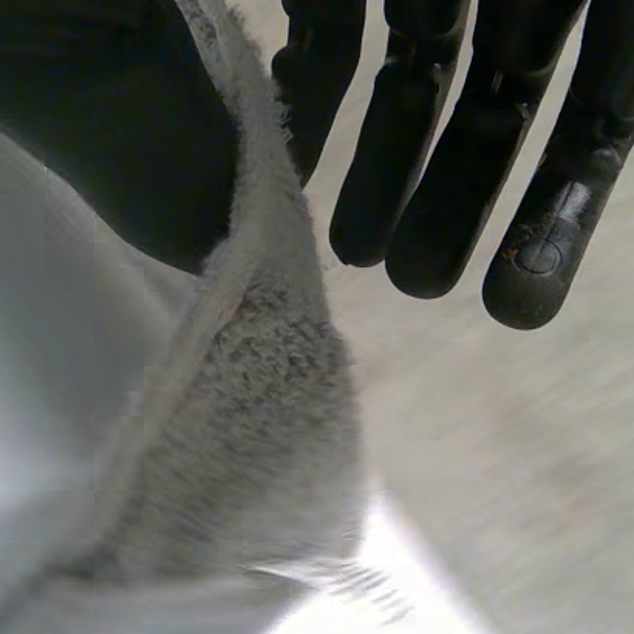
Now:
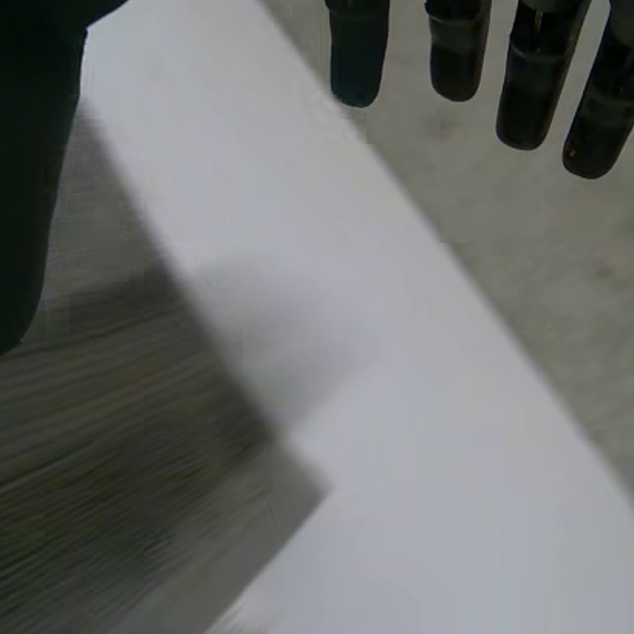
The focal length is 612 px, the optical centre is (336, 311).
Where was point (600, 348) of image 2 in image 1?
[535, 601]
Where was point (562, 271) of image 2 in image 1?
[490, 519]
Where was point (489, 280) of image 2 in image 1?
[418, 528]
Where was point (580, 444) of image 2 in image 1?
out of view
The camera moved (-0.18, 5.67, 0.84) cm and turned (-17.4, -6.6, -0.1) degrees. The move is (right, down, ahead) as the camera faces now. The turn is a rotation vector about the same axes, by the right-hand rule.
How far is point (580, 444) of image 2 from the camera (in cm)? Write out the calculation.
In image 1: out of view, so can't triangulate
Depth: about 59.2 cm
